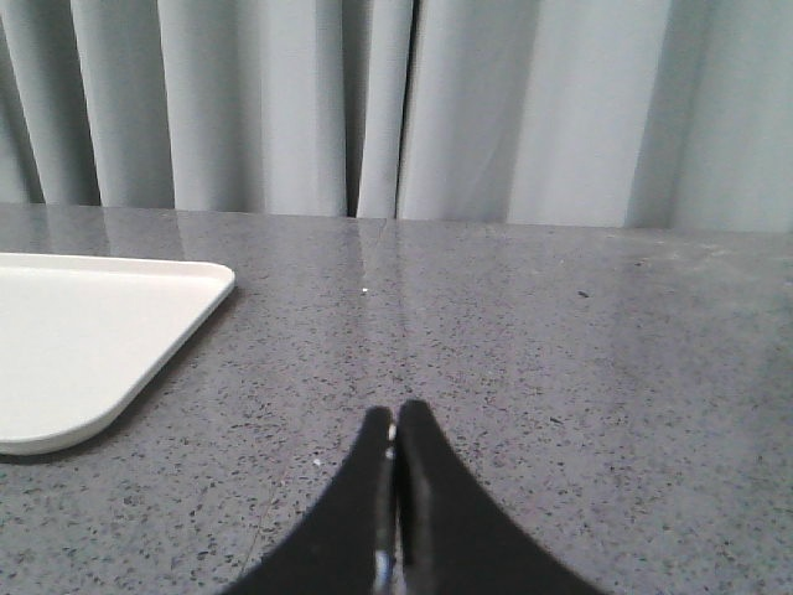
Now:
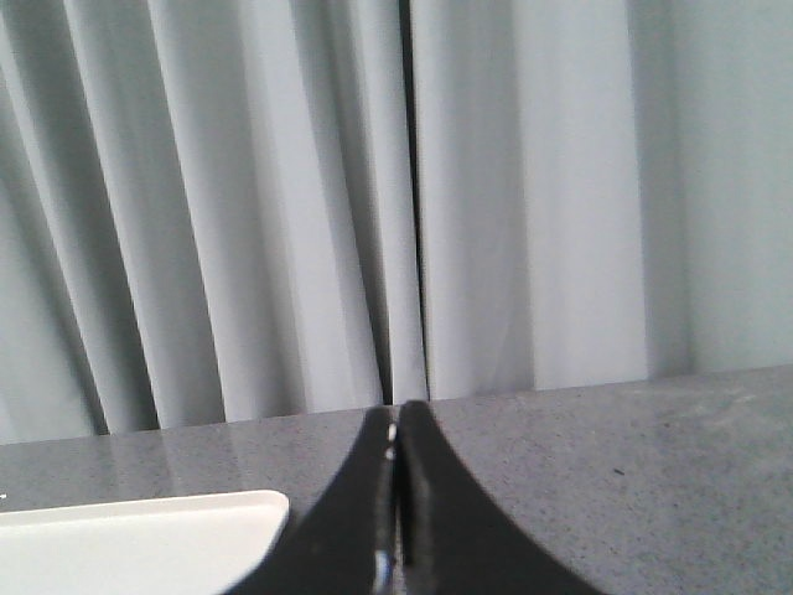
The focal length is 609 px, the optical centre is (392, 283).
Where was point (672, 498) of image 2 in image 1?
[634, 321]
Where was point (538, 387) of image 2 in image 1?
[510, 220]
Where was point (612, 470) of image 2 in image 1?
[577, 292]
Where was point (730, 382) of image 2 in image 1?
[707, 239]
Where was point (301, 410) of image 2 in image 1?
[258, 210]
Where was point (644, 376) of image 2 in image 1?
[621, 223]
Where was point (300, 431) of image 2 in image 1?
[254, 227]
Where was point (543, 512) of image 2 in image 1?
[500, 317]
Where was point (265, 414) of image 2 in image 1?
[218, 208]
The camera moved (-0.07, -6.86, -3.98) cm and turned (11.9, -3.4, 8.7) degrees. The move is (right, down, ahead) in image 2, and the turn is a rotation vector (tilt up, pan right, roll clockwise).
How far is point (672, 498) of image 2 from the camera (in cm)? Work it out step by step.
Same point in image 1: (634, 321)
Lens distortion: small
Corrected for the turn = (634, 321) rotated by (-11.9, 3.4, -8.7) degrees = (698, 411)
Shift in y = 411 - 498 = -87 px
Pixels from centre = 411 - 283 = 128 px
Depth = (focal length * move down - pixels from centre * move ahead) / shift = (609 * (-6.86) - 128 * (-3.98)) / (-87) = (-4177.74 - (-509.44)) / (-87) = -3668.3 / (-87) = 42.2 cm
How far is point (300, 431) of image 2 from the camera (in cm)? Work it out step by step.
Same point in image 1: (254, 227)
Lens distortion: small
Corrected for the turn = (254, 227) rotated by (-11.9, 3.4, -8.7) degrees = (294, 372)
Shift in y = 372 - 431 = -59 px
Pixels from centre = 372 - 283 = 89 px
Depth = (focal length * move down - pixels from centre * move ahead) / shift = (609 * (-6.86) - 89 * (-3.98)) / (-59) = (-4177.74 - (-354.22)) / (-59) = -3823.52 / (-59) = 64.8 cm
